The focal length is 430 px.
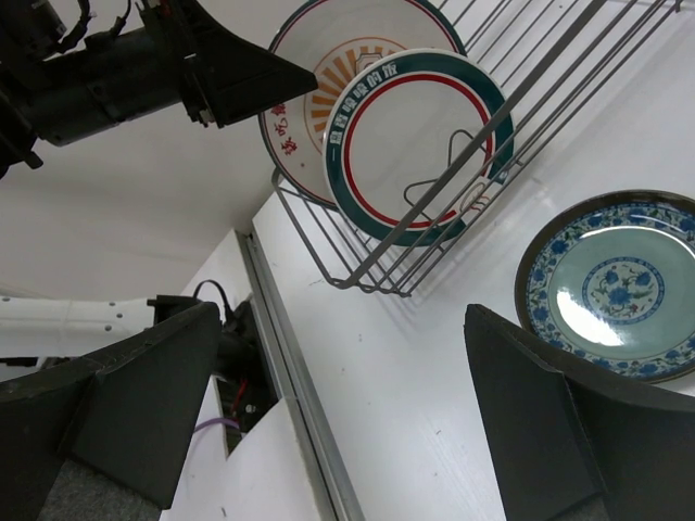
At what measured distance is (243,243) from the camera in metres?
0.777

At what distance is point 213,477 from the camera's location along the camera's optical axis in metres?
0.563

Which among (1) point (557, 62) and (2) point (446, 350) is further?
(1) point (557, 62)

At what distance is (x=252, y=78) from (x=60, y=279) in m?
0.644

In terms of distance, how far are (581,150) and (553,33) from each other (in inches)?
6.66

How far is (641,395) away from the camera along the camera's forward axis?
0.070 metres

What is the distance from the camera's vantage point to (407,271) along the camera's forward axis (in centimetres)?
46.1

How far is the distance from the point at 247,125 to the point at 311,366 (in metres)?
0.417

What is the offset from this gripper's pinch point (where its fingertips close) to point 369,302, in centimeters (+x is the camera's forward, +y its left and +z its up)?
(34.8, -2.1, -3.3)

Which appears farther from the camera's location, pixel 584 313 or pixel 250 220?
pixel 250 220

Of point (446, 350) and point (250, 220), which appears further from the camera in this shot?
point (250, 220)

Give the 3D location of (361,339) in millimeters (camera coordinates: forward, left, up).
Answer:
(482, -5, -92)

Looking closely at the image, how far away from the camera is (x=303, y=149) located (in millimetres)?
389

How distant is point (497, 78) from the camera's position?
495 millimetres

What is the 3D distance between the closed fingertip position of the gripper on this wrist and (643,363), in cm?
24.8

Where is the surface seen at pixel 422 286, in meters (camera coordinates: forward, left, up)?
(0.451, -0.070, -0.030)

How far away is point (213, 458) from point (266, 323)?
195mm

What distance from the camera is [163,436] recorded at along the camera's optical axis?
0.107 metres

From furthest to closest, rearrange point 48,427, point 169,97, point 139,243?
point 139,243 > point 169,97 > point 48,427

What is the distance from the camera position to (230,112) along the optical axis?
315mm

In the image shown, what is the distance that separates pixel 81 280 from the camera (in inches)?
29.87

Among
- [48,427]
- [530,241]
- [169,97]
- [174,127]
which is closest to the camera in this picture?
[48,427]

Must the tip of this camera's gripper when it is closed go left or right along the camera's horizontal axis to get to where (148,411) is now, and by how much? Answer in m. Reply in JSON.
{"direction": "left", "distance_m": 0.043}

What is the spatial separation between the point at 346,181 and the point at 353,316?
0.578ft

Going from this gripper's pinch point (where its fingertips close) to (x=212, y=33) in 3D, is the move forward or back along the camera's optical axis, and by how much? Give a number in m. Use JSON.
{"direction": "forward", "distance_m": 0.141}

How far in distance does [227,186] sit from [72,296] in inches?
13.83

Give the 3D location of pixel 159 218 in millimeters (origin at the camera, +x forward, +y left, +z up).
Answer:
(744, 347, 68)
